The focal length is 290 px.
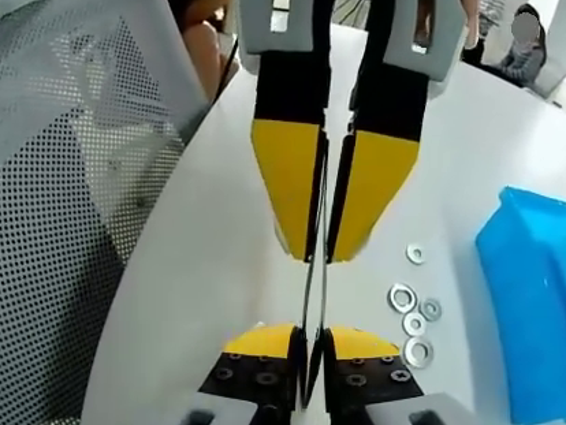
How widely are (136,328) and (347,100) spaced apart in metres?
0.312

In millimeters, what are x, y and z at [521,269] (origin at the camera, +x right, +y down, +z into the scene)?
(150, 40, 135)

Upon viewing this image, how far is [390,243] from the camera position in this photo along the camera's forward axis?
188 millimetres

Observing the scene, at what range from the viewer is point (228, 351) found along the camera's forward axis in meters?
0.085

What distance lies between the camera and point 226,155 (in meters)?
0.231

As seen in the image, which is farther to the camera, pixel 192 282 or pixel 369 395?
pixel 192 282

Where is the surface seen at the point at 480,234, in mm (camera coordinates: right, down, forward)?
(153, 19, 188)

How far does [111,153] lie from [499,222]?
0.959 ft

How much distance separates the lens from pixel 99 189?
179 mm

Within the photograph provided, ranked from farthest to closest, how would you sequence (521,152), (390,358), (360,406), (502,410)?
1. (521,152)
2. (502,410)
3. (390,358)
4. (360,406)

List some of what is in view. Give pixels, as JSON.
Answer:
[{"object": "thin metal tweezers", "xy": [315, 257]}]

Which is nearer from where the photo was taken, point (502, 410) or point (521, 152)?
point (502, 410)

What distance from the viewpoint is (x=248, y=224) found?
188 mm

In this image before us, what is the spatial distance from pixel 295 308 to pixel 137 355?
92 millimetres

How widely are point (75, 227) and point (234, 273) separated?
11.3cm

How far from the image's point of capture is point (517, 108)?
44.9 centimetres

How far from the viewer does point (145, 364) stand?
12.2cm

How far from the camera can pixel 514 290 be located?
13.9 centimetres
